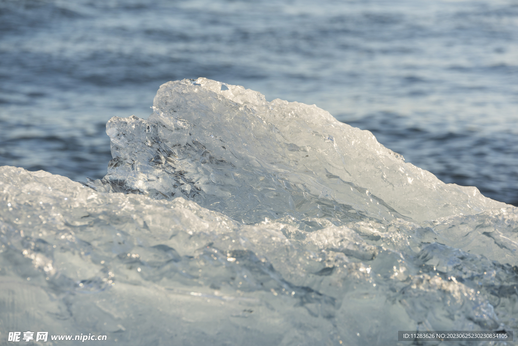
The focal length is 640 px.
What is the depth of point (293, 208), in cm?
93.7
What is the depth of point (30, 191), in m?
0.791
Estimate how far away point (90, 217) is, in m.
0.781
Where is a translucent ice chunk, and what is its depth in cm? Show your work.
Location: (268, 159)
Endpoints: (106, 131), (498, 202)
Apparent size = √((498 - 106)² + (202 - 131)²) = 398 px
True size ≈ 60.0 cm
Distance from the camera = focal length · true size / apparent size = 640 · 60.0 / 398 = 96.5 cm
